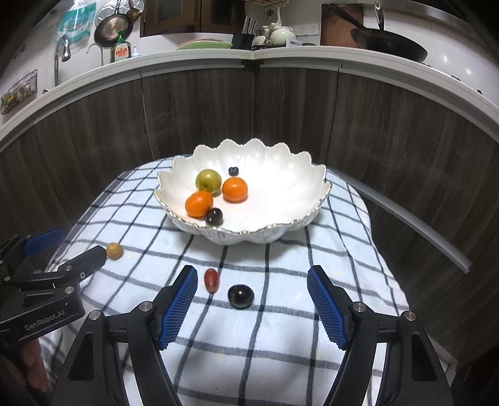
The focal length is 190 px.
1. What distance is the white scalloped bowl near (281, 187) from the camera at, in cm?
37 centimeters
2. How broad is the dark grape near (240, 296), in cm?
3 centimeters
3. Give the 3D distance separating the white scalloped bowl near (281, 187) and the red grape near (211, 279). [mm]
231 millimeters
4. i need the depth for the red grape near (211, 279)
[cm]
21 centimeters
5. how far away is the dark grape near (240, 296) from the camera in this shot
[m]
0.19 meters
